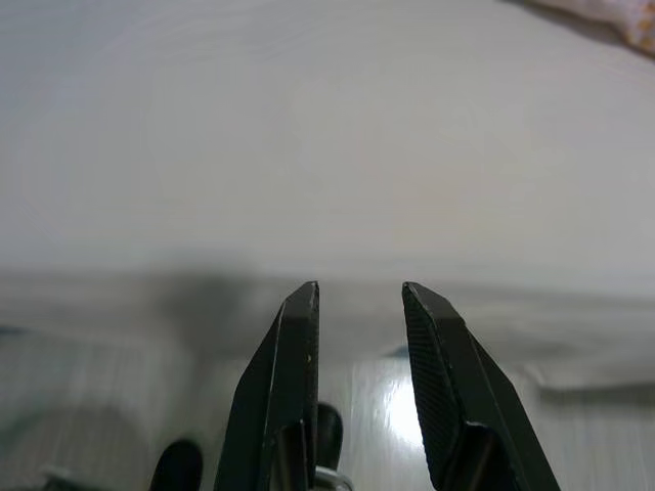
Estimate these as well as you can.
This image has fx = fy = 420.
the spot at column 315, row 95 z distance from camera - 30 cm
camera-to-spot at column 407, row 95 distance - 30 cm
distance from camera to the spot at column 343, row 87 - 30 cm
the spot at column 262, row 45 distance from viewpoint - 32 cm
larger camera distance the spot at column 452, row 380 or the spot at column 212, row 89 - the spot at column 212, row 89
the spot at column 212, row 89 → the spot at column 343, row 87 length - 10 cm
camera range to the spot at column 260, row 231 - 28 cm
